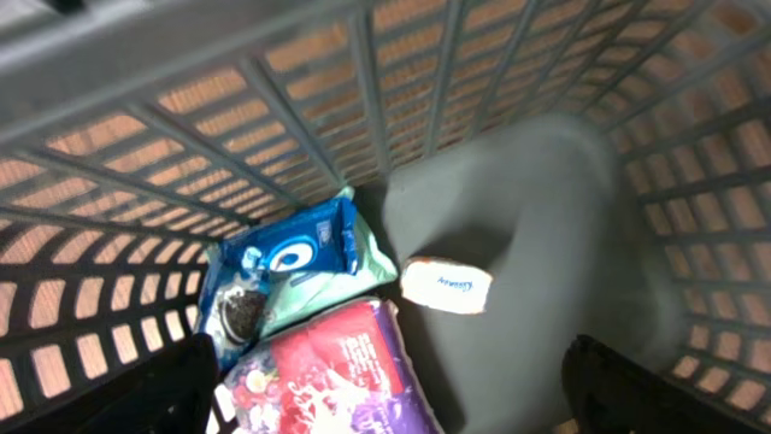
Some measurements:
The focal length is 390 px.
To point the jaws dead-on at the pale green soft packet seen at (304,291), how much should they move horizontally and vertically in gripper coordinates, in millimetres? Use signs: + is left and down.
(63, 108)
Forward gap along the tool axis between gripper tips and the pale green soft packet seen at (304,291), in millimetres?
170
